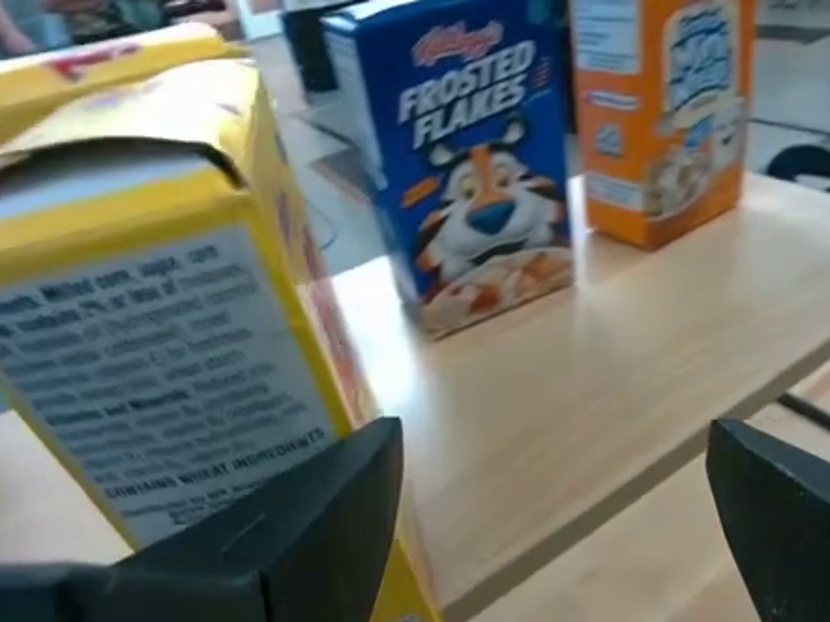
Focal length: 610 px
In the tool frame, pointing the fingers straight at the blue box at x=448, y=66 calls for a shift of 3.0 centimeters left and 7.3 centimeters up.
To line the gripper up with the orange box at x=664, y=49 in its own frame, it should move 5.1 centimeters right and 8.3 centimeters up.
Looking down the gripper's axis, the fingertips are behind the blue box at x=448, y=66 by 12.5 centimeters.
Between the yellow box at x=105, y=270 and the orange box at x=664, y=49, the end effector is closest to the yellow box.
